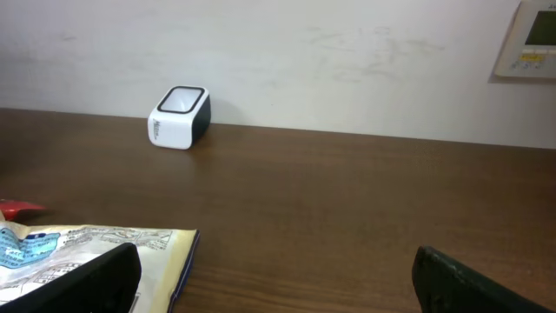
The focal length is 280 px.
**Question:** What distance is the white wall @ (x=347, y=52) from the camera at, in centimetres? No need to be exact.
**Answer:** Approximately 55 cm.

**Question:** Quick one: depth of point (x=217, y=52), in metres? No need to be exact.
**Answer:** Its depth is about 0.58 m.

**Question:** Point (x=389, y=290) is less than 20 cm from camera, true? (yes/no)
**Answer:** No

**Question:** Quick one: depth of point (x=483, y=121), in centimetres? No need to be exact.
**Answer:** Depth: 57 cm.

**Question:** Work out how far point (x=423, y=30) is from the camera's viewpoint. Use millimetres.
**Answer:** It's roughly 513 mm from the lens.

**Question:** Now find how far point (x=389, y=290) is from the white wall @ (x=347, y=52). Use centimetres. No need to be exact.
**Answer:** Around 43 cm.

